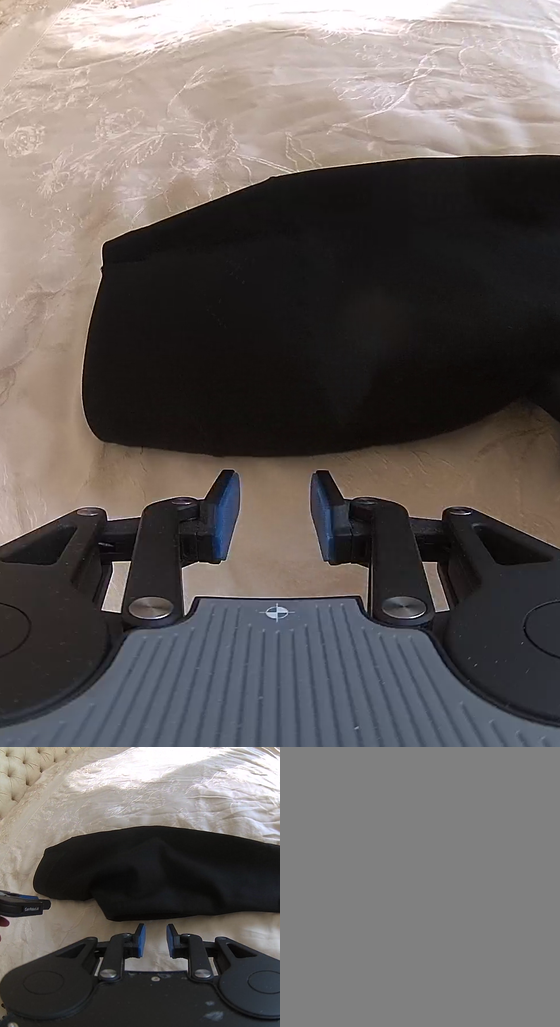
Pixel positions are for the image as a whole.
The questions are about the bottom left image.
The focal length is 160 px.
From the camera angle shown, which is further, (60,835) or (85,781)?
(85,781)

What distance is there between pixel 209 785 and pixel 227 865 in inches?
9.99

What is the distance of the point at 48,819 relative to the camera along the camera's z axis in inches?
18.29

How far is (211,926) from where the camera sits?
0.632ft

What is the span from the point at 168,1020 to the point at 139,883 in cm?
20.8

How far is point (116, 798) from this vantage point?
38.6 cm

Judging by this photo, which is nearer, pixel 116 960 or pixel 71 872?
pixel 116 960

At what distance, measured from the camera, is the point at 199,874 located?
0.708ft

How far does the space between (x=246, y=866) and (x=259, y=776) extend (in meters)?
0.39

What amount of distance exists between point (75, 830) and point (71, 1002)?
1.348 feet

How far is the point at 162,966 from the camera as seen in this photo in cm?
19.0

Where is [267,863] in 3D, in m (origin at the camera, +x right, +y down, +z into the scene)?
(0.206, -0.038, 0.191)

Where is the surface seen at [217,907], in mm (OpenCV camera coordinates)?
(105, 28, 195)

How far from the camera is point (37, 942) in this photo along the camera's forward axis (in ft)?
0.88

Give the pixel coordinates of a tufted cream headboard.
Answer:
(7, 777)

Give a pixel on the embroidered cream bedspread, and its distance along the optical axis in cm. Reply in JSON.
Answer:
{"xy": [184, 794], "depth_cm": 31.6}

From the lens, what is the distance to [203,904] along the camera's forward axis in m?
0.20

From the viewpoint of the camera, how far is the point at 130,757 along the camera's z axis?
0.57m

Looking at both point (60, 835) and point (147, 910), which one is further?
point (60, 835)
